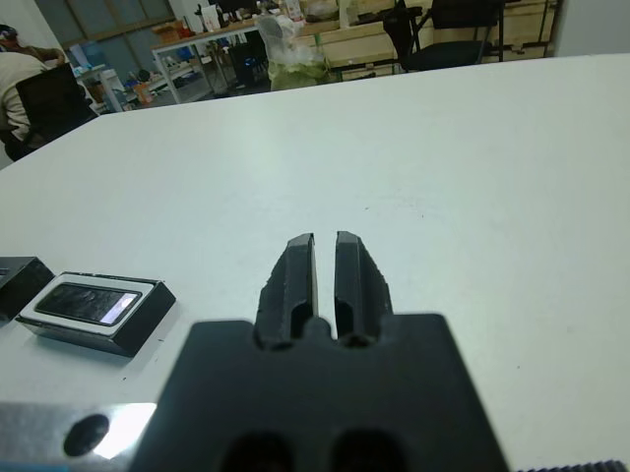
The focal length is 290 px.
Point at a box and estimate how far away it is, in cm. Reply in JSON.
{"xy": [150, 300], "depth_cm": 20.0}
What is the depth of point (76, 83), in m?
1.871
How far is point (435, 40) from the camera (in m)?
2.051
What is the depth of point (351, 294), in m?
0.081
